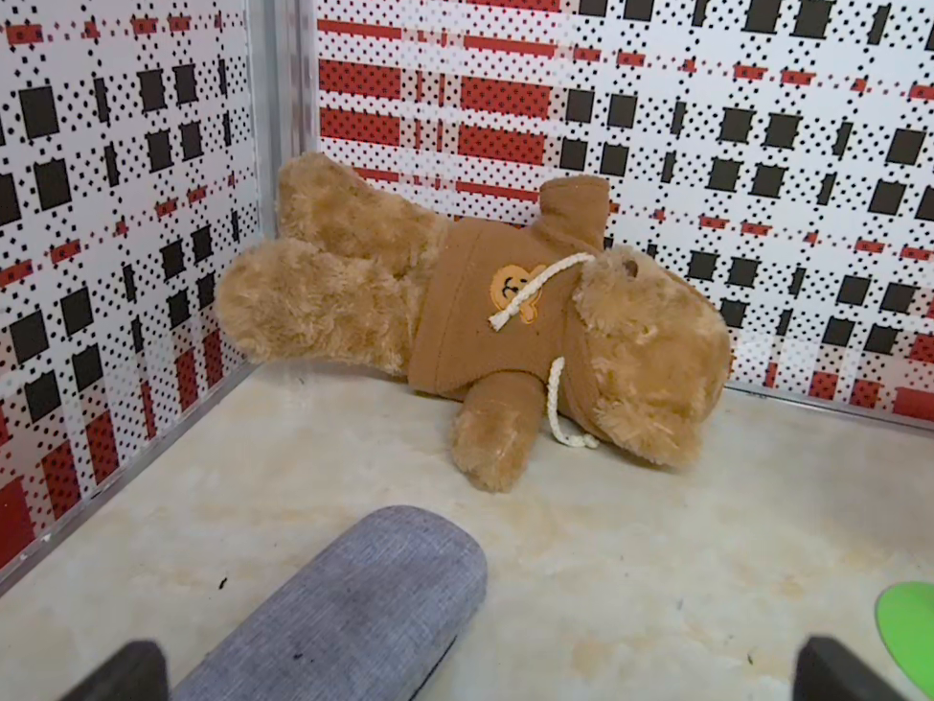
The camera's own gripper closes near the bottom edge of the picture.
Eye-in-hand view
Should the TCP slide left or right to align with the grey pouch at 305,694?
Answer: left
From the fingertips, how far forward (along the gripper axis) is the grey pouch at 305,694? A rough figure will do.
Answer: 7 cm
